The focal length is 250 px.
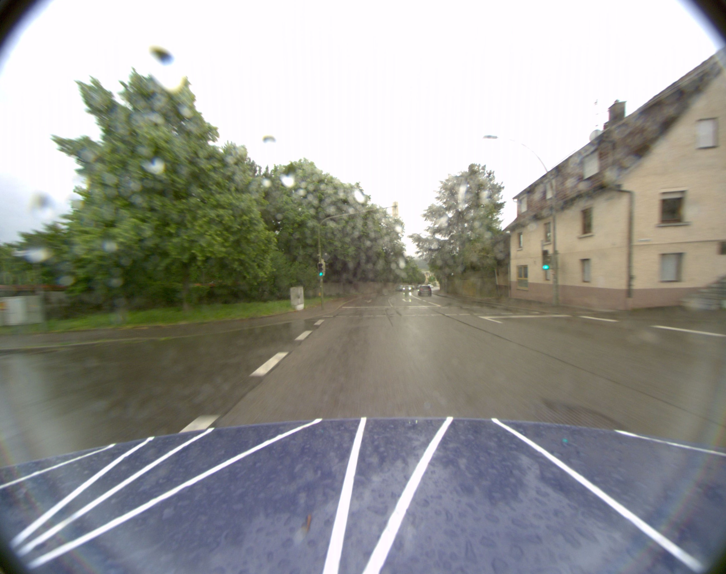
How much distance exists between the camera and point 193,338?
29.4 feet

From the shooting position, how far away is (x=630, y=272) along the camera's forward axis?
10741 mm

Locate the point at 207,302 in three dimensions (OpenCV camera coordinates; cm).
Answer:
(-1091, 87, 1774)

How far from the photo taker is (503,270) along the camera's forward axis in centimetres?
2590

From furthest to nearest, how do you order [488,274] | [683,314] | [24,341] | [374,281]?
1. [374,281]
2. [488,274]
3. [683,314]
4. [24,341]

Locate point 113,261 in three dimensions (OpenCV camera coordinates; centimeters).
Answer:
(-823, -94, 836)

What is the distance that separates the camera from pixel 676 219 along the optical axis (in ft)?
37.6

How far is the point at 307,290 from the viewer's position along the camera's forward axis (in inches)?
920

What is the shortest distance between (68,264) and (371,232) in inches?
965

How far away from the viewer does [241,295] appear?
67.3ft

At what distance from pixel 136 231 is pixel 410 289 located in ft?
166

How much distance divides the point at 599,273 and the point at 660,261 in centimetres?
192

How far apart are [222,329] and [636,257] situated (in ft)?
57.2

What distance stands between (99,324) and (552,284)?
75.7 ft

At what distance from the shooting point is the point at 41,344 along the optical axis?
7.91 m

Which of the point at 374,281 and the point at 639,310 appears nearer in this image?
the point at 639,310

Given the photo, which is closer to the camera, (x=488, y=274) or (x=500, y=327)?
(x=500, y=327)

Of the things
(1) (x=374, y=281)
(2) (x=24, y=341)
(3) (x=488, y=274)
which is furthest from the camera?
(1) (x=374, y=281)

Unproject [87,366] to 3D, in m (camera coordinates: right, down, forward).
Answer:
(-6.38, 1.77, 5.88)

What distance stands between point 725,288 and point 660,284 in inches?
72.3

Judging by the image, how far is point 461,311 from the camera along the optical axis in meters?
16.3

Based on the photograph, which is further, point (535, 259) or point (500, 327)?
point (535, 259)

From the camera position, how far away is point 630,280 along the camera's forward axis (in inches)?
424
